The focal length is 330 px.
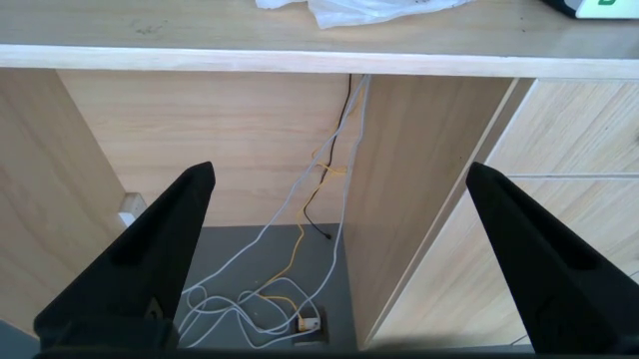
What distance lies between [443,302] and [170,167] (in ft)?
2.729

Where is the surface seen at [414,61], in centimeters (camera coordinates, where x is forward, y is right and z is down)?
(28.9, 8.8, -11.2)

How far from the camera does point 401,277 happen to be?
24.26 inches

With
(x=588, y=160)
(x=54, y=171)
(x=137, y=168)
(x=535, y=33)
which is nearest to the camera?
(x=535, y=33)

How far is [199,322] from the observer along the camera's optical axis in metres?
1.029

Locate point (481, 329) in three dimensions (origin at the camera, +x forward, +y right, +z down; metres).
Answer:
(0.781, 0.400, 0.341)

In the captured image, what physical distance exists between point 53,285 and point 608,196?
1102mm

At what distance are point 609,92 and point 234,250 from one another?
3.505 feet

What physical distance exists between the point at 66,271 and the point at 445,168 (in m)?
0.893

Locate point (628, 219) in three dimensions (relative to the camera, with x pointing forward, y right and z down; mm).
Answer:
(532, 515, 53)

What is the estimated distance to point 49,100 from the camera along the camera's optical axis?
29.05 inches

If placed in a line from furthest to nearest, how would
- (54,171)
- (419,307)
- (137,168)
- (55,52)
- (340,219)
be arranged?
(340,219) > (137,168) > (54,171) > (419,307) > (55,52)

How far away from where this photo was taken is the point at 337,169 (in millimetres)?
1024

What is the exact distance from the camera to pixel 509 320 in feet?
2.437

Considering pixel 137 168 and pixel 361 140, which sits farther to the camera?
pixel 137 168

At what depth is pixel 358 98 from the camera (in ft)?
2.683

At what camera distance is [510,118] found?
0.332m

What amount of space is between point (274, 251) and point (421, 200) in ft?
2.455

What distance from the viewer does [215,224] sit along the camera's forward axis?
122.5cm

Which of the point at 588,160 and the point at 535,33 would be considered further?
the point at 588,160

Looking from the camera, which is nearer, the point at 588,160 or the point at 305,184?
the point at 588,160

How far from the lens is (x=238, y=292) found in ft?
3.552

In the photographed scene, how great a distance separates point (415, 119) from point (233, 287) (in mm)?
834
